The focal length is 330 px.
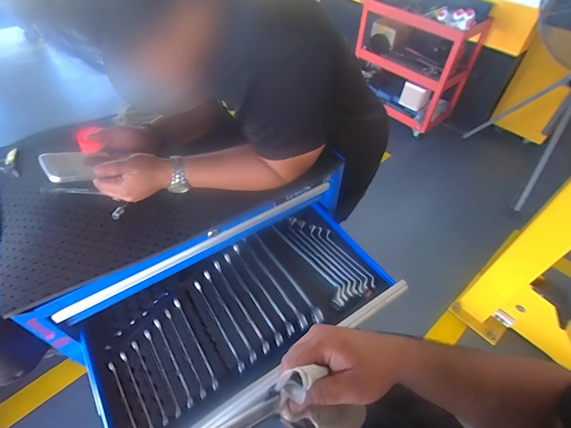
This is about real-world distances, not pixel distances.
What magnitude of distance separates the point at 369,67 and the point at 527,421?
8.877 feet

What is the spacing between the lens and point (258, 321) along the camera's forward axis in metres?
0.67

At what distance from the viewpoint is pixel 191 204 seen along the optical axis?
65.2cm

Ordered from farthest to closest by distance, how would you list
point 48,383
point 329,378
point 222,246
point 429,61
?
point 429,61 → point 48,383 → point 222,246 → point 329,378

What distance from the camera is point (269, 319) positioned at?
2.215 feet

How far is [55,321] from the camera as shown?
1.875ft

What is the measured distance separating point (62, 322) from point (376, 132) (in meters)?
0.84

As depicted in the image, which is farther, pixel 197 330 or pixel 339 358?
pixel 197 330

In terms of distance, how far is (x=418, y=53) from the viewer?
2.38m

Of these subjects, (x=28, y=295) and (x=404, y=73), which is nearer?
(x=28, y=295)

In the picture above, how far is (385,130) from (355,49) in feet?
5.80

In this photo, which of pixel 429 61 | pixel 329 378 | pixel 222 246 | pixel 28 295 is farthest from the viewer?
pixel 429 61

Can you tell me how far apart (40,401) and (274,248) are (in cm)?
130.9

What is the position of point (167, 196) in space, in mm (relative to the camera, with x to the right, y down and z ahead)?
(-240, -36, 669)

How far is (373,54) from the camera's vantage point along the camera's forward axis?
247.4 cm

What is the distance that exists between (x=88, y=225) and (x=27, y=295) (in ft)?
0.48

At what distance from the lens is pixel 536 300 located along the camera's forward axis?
1.52m

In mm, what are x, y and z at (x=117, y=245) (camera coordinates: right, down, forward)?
(-298, 57, 585)

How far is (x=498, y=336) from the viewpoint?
162.4 centimetres

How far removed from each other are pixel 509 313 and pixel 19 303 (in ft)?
6.28

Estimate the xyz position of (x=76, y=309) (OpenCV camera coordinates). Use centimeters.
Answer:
(-37.5, 17.2, 58.9)

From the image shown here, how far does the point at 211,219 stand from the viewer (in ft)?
2.09

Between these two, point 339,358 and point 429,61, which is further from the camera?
point 429,61
